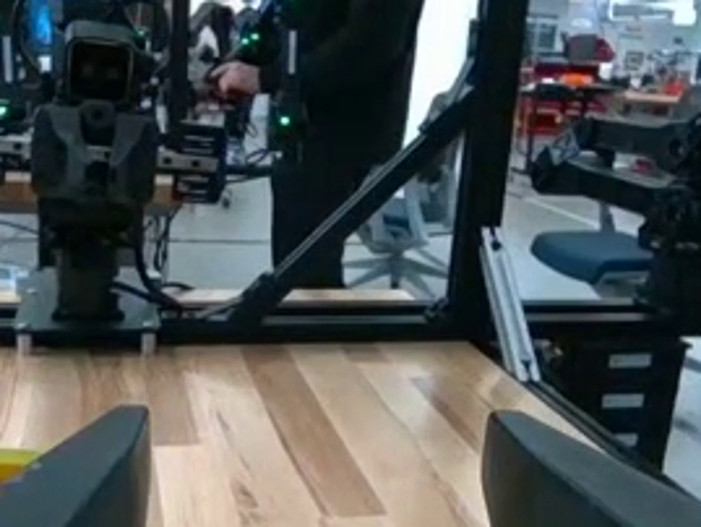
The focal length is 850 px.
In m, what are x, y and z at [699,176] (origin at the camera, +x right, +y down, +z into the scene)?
(0.326, -0.081, 0.841)

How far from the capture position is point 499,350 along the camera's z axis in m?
0.807

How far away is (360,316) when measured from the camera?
0.827m

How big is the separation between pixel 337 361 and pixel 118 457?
0.668 meters

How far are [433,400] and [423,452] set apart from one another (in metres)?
0.097

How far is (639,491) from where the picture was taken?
0.083 meters

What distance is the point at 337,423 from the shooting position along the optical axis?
2.031ft

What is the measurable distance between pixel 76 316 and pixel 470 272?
1.209 feet

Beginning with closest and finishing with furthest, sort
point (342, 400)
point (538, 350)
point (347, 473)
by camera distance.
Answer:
point (347, 473), point (342, 400), point (538, 350)

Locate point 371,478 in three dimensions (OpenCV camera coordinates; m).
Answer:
(0.012, 0.139, 0.542)

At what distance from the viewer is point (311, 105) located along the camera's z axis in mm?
1540

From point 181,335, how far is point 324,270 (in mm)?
170

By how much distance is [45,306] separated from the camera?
74.5 cm

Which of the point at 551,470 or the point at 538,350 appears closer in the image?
the point at 551,470

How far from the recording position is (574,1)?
16.457 feet

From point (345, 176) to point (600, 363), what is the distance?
2.519 ft

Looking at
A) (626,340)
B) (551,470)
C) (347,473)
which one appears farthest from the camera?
(626,340)

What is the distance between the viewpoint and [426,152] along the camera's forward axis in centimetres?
78.0

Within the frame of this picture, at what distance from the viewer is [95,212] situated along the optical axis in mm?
709

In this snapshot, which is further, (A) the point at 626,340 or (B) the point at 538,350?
(A) the point at 626,340

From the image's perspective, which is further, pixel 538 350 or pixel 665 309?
pixel 665 309

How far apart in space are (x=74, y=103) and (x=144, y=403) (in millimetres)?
227

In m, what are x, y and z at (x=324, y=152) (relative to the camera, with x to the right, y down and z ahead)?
(-0.052, -0.198, 1.543)
